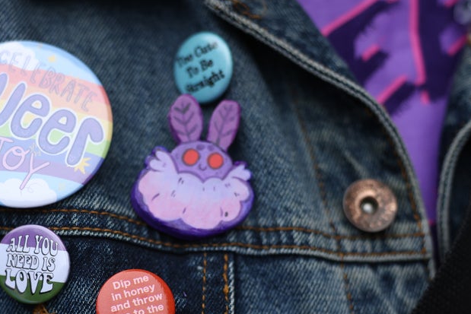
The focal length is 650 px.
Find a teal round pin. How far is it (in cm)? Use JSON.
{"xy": [203, 67], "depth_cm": 23.1}
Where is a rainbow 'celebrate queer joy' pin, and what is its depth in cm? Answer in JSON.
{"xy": [23, 125], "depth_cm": 20.9}
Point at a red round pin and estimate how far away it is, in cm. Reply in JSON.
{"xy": [135, 307], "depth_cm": 20.2}
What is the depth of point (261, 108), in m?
0.23
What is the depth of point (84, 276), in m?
0.20
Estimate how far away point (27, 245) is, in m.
0.20
